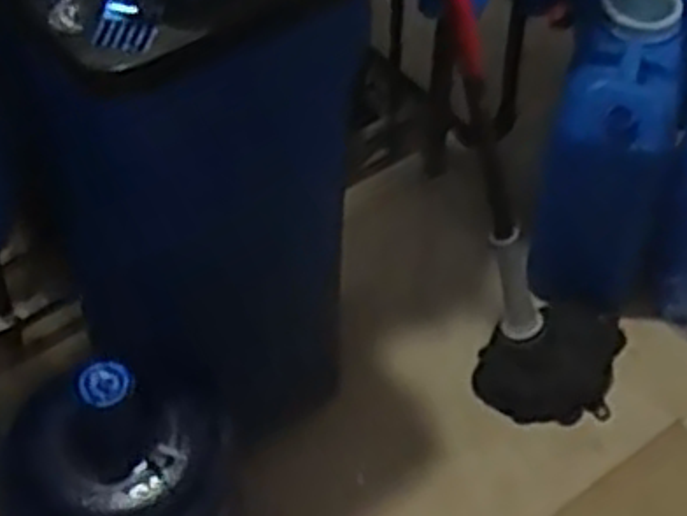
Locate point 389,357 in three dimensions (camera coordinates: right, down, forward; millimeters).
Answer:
(72, 150, 1756)

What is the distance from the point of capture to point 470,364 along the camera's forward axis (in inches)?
65.62

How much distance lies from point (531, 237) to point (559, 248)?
43 mm

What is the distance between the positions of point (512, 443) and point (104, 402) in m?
0.73

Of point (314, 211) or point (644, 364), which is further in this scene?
point (644, 364)

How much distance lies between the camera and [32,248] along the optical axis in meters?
1.58

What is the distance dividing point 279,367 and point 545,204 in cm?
44.8

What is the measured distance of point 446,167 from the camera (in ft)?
6.09

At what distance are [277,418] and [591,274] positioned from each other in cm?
49.8

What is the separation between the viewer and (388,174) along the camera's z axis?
1.90 m

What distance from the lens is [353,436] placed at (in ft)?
5.73

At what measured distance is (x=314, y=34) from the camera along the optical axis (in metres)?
1.31

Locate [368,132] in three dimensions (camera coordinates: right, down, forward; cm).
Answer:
(4.3, -21.0, 188.5)

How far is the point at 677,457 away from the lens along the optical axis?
163.3 centimetres

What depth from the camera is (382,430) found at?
1.72 meters

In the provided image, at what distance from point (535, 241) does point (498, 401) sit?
0.23 m

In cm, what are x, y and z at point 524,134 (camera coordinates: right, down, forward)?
(29.3, -20.0, 181.6)

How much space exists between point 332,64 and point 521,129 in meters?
0.57

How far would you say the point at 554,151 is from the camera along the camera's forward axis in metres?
1.56
